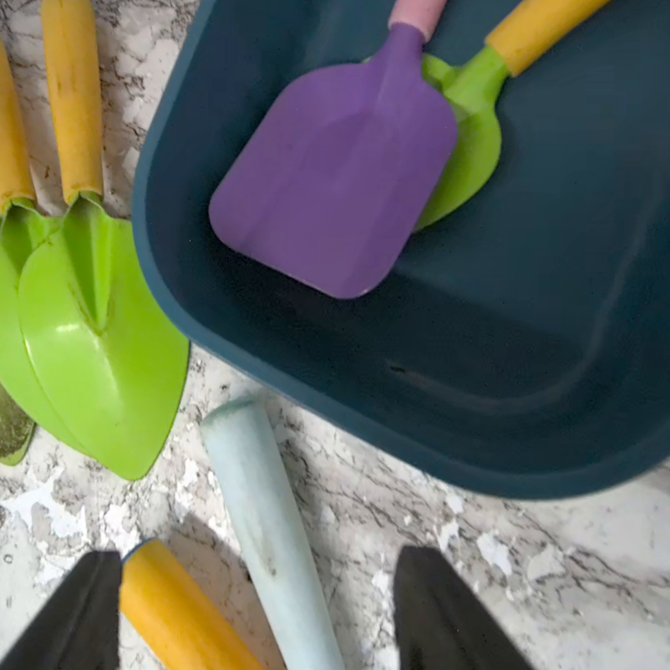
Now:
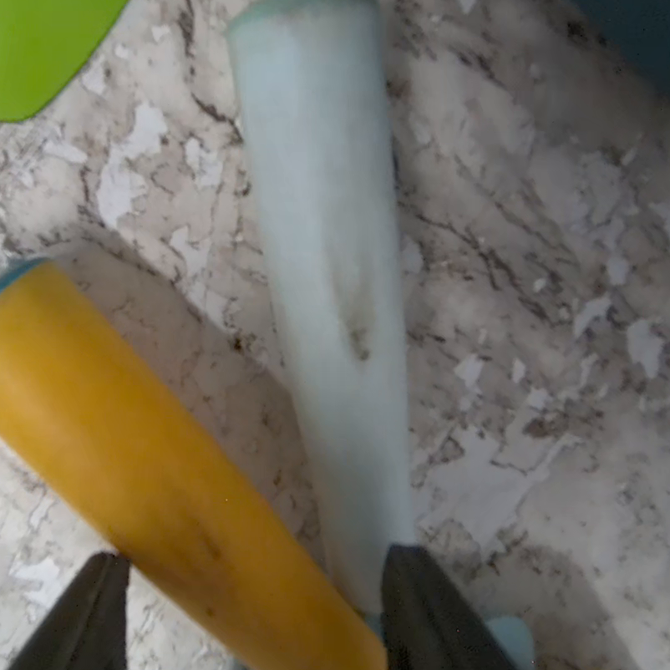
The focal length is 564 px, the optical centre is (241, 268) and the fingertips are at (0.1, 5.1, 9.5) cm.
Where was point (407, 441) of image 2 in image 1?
[317, 625]
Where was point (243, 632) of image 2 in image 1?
out of view
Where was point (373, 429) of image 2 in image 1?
[289, 616]
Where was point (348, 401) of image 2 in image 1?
[273, 600]
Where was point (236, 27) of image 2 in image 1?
[209, 423]
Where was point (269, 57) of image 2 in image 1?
[216, 438]
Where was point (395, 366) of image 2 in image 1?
[296, 577]
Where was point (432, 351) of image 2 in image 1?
[354, 570]
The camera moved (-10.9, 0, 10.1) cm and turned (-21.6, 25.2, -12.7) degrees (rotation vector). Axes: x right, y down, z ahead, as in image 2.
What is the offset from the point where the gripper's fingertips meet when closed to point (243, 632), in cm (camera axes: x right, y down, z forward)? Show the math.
Same point in image 1: out of view, so can't triangulate
Depth by eye ≈ 9.4 cm
Right of the camera ≈ 0.0 cm
Down from the camera ≈ 5.7 cm
From the fingertips = (right, down, depth) - fingertips = (0.0, 5.7, 9.4) - (0.1, 5.1, 9.5) = (-0.1, 0.6, -0.1) cm
If I closed now, would that point be between the fingertips? yes
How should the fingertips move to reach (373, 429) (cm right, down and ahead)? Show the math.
Same point in image 1: (289, 616)
Lens distortion: small
Without the rotation = (289, 616) rotated by (21.6, -25.2, 12.7) degrees = (-10, 358)
Disparity in x = -10 - 373 = -383 px
Pixels from centre = -10 - 241 = -251 px
Depth = (focal length · move right - pixels from centre · move ahead) / disparity = (564 · (-10.9) - (-251) · 10.1) / (-383) = (-6147.6 - (-2535.1)) / (-383) = -3612.5 / (-383) = 9.4 cm
Right of the camera ≈ 2.2 cm
Down from the camera ≈ 2.5 cm
From the fingertips = (right, down, depth) - fingertips = (2.2, 2.5, 9.4) - (0.1, 5.1, 9.5) = (2.1, -2.6, -0.1) cm
If I closed now, would that point be between the fingertips? no
